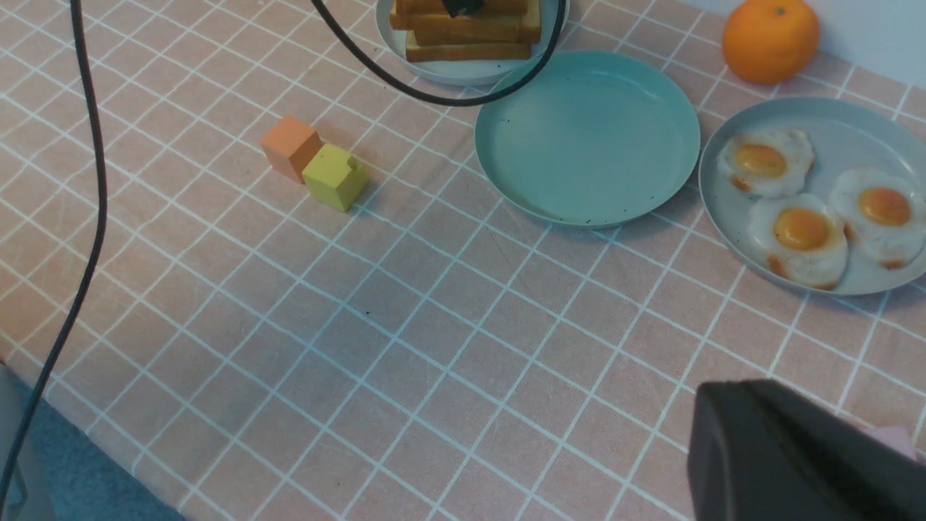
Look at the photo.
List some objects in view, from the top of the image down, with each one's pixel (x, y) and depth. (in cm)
- orange fruit: [765, 42], 55.7 cm
- toast slice: [414, 52], 59.7 cm
- white plate: [475, 72], 60.8 cm
- gray plate: [843, 135], 55.6 cm
- teal plate: [597, 140], 57.1 cm
- orange cube: [291, 144], 54.0 cm
- fried egg: [770, 163], 53.6 cm
- yellow cube: [333, 177], 52.8 cm
- fried egg: [883, 214], 50.9 cm
- fried egg: [801, 240], 50.2 cm
- pink block: [897, 438], 39.9 cm

